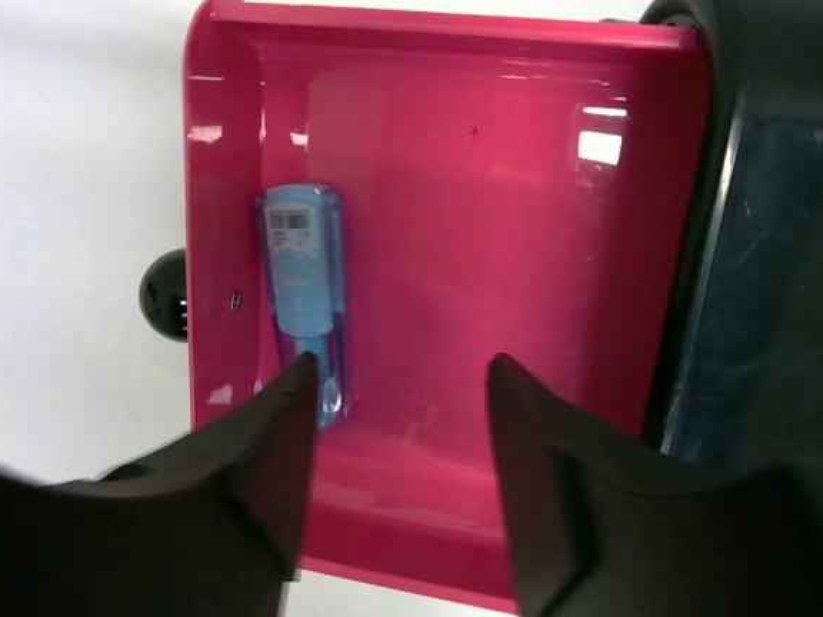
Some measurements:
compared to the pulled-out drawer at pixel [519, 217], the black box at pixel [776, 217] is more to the right in this shot.
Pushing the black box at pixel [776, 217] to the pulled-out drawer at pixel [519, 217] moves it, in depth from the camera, farther
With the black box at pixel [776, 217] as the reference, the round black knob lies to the left in the picture.
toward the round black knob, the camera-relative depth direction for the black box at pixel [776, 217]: farther
